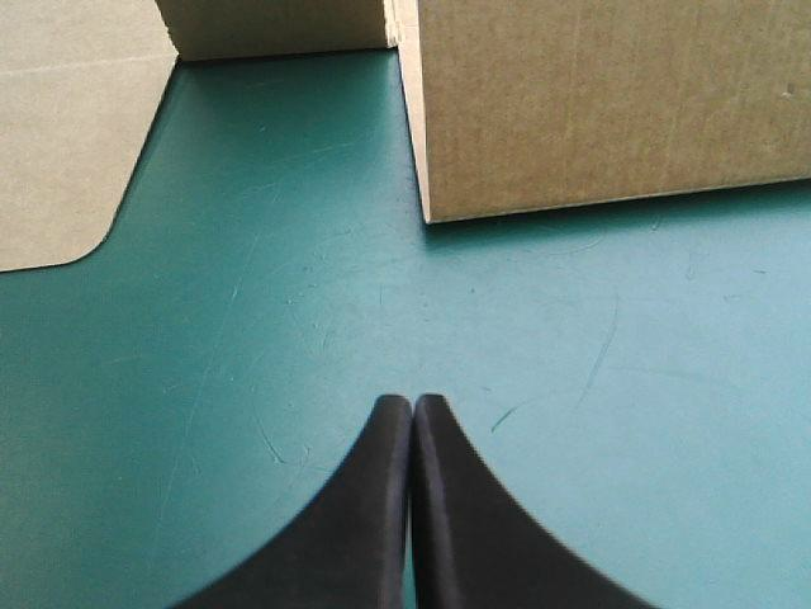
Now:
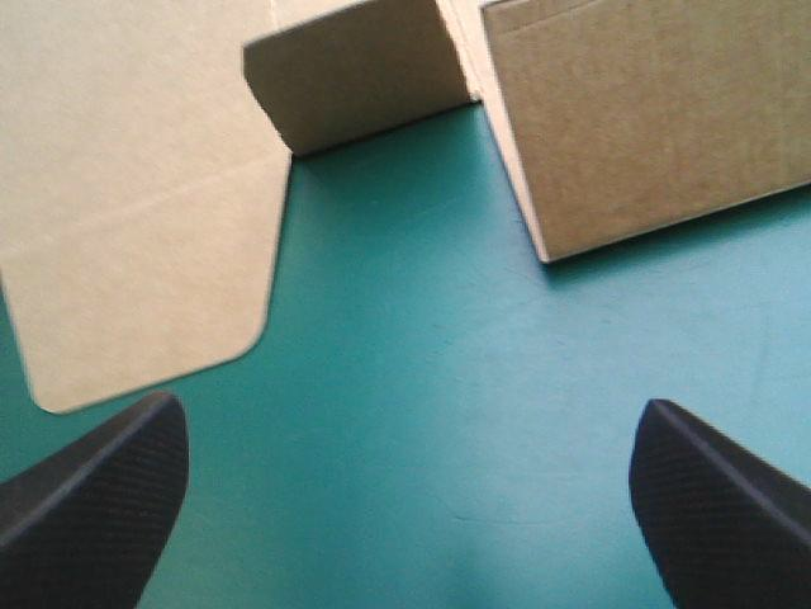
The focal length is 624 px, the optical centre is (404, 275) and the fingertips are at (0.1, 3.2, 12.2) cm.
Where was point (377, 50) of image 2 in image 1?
out of view
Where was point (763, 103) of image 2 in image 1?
[663, 106]
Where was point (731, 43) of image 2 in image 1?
[649, 39]
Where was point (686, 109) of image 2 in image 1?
[593, 96]
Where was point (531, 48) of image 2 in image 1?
out of view
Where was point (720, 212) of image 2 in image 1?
[600, 204]
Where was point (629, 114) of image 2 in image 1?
[539, 88]
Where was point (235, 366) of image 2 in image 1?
[63, 271]
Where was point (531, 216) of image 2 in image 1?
[424, 174]
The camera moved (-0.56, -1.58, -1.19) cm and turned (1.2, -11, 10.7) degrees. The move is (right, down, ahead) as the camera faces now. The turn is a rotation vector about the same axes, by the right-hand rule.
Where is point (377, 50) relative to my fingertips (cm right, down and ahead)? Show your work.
Same point in image 1: out of view, so can't triangulate
Estimated depth: about 25.8 cm
Right of the camera = (x - centre x) * depth / focal length = (377 - 404) * 25.8 / 624 = -1.1 cm
Down from the camera = (y - centre y) * depth / focal length = (50 - 275) * 25.8 / 624 = -9.3 cm
From the fingertips = (right, down, depth) - fingertips = (-1.1, -9.3, 25.8) - (0.1, 3.2, 12.2) = (-1.2, -12.5, 13.6) cm
Between the fingers? no
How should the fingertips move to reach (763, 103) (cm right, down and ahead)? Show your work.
Same point in image 1: (663, 106)
Lens distortion: small
Without the rotation = (663, 106) rotated by (-1.2, 11, -10.7) degrees = (774, 42)
Parallax in y = 42 - 103 = -61 px
Pixels from centre = 42 - 275 = -233 px
Depth = (focal length * move down - pixels from centre * move ahead) / parallax = (624 * (-1.58) - (-233) * (-1.19)) / (-61) = (-985.92 - 277.27) / (-61) = -1263.19 / (-61) = 20.7 cm
Right of the camera: about 11.8 cm
Down from the camera: about -5.6 cm
From the fingertips = (right, down, depth) - fingertips = (11.8, -5.6, 20.7) - (0.1, 3.2, 12.2) = (11.7, -8.8, 8.5) cm
Between the fingers? no
